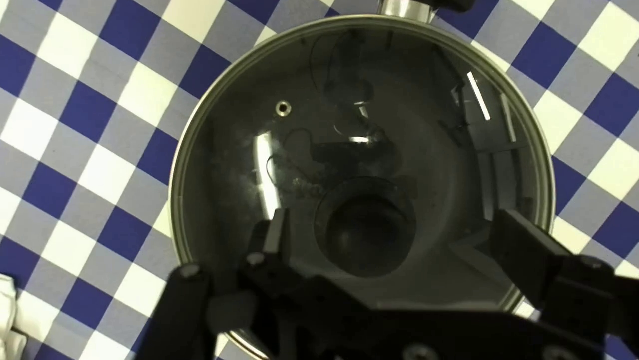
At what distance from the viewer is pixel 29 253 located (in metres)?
0.362

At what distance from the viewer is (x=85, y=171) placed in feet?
1.134

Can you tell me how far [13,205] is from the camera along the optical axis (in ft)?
1.160

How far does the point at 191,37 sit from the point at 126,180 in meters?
0.145

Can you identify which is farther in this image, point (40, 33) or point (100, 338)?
point (100, 338)

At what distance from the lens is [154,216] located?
0.353 meters

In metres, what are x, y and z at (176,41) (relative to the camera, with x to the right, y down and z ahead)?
(-0.127, -0.124, 0.323)

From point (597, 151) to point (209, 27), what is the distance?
0.369m

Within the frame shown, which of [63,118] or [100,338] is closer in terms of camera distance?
[63,118]

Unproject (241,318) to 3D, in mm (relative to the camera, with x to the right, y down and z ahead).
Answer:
(-25, 43, 116)

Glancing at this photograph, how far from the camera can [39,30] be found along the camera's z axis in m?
0.324

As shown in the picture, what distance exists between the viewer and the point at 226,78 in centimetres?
22.4

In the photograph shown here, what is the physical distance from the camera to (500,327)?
0.091m

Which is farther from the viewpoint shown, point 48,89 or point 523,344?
point 48,89

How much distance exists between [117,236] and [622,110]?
48.6cm

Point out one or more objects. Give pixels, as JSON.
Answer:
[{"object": "lid", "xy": [379, 150]}, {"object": "knob", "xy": [369, 234]}]

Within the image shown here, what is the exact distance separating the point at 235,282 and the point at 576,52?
357 mm

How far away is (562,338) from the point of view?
77 millimetres
